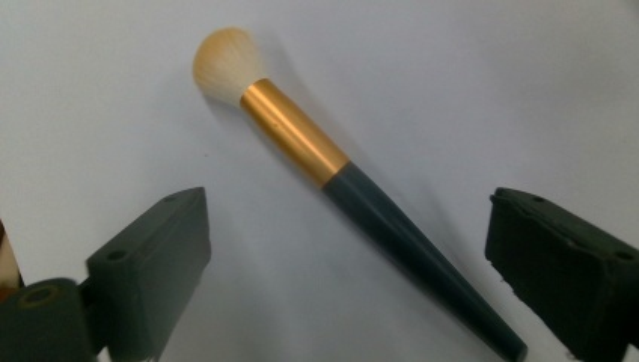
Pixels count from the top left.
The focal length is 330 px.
Along the camera's viewing axis, the brush near x=332, y=168 is 12.3 cm out.
Between the point at x=250, y=278 and the point at x=495, y=329, the one closer to the camera is the point at x=495, y=329.
The camera depth at the point at x=165, y=26 is 15.2 cm.
The point at x=484, y=95 and the brush near x=332, y=168 are 7.0 cm apart.
In the real scene, the point at x=26, y=23 and the point at x=258, y=222 are separated by 15.3 cm, point to point.
The estimated depth of the point at x=26, y=23 from the camera is 16.1 cm.
